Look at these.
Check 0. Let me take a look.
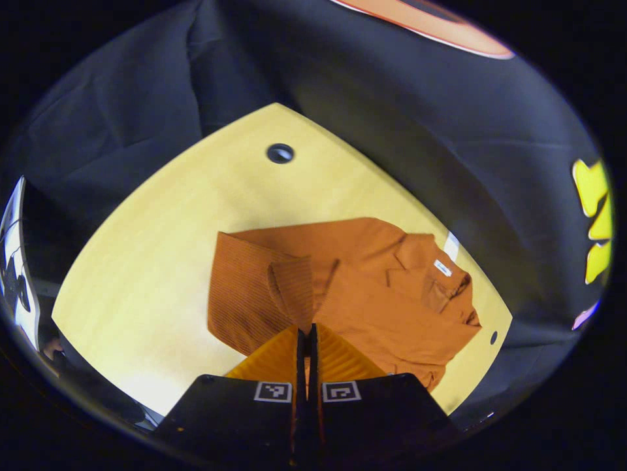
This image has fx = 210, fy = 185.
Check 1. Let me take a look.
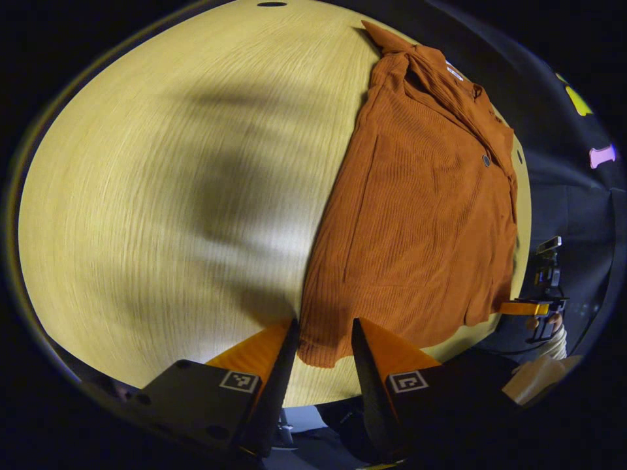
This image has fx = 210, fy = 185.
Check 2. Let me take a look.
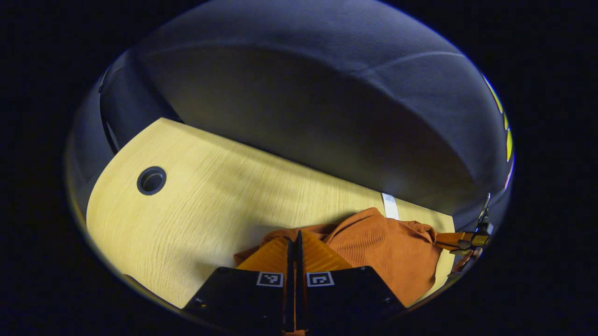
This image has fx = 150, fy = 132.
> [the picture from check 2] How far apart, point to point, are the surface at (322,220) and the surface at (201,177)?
16.7 cm
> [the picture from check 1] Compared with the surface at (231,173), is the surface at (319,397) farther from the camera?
yes
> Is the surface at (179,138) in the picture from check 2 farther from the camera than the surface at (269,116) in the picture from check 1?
yes
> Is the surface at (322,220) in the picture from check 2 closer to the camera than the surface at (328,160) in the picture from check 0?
yes
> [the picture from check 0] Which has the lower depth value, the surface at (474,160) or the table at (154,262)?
the surface at (474,160)
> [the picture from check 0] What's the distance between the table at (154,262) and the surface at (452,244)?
56.7 cm
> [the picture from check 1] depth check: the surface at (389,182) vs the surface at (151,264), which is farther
the surface at (389,182)
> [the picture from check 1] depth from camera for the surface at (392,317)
17.2 cm
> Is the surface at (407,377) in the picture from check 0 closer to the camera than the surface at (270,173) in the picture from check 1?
yes
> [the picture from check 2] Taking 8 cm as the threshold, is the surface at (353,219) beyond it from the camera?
yes
